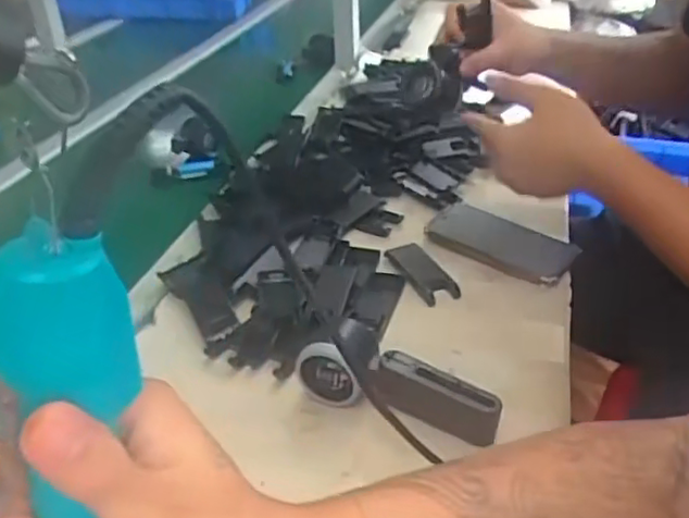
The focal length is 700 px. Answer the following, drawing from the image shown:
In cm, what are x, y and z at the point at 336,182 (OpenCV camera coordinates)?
(-1.1, -10.1, 91.5)

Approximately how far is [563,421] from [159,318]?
0.393m

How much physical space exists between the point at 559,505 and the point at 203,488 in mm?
183

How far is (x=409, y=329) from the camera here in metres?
0.663

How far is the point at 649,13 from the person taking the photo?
1.768m

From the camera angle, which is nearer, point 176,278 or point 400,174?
point 176,278

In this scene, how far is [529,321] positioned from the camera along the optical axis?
2.243 feet

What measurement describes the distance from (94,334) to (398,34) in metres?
1.465

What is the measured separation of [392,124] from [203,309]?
0.487 metres

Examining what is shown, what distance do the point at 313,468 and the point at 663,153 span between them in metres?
0.921

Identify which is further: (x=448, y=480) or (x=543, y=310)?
(x=543, y=310)

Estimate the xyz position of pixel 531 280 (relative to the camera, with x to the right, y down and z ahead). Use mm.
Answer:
(201, 23, 748)

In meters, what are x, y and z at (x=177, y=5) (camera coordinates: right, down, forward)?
(-0.451, -0.683, 1.882)

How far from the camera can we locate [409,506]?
32.7 cm

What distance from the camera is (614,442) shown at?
37.3cm

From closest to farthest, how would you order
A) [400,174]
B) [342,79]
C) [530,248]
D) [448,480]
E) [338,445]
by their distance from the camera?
[448,480] < [338,445] < [530,248] < [400,174] < [342,79]

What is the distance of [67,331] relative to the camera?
224mm

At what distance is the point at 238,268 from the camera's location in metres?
0.780

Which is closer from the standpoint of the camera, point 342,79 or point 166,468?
point 166,468

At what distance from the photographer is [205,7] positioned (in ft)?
6.178

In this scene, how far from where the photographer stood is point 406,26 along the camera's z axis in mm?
1611

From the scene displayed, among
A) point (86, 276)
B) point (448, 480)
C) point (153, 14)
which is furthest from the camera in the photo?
point (153, 14)

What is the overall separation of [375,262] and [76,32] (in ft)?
5.343
